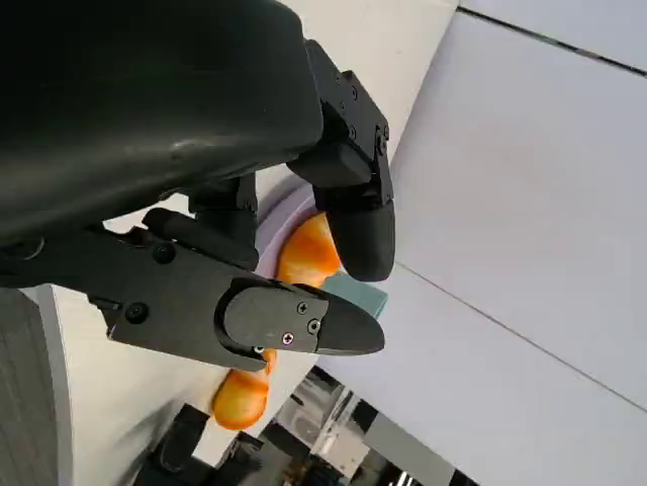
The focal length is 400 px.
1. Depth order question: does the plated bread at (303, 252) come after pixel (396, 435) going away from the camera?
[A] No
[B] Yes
A
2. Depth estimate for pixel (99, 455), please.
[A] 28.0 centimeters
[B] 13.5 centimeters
A
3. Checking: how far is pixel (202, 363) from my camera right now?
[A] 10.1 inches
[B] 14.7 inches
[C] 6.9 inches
B
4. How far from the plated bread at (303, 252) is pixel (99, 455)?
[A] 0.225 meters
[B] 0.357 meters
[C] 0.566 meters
A
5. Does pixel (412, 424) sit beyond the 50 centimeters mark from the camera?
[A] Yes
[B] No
A
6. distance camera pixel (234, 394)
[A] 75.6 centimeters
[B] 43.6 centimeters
B
